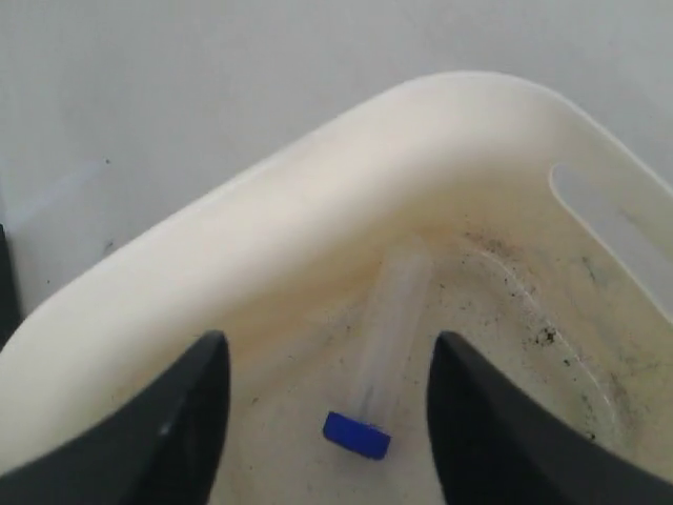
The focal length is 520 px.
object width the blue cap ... 16 millimeters
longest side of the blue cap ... 37 millimeters
